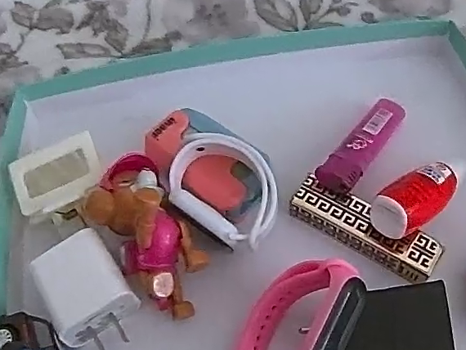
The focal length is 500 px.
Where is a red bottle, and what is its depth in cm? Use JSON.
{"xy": [418, 193], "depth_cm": 22.7}
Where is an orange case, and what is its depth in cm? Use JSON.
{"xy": [221, 189], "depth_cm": 25.2}
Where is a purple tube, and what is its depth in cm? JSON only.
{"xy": [365, 140], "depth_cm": 26.3}
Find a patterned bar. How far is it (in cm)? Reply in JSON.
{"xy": [360, 242], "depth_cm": 24.1}
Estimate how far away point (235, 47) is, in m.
0.300
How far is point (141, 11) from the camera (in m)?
0.364
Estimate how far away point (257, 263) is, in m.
0.252
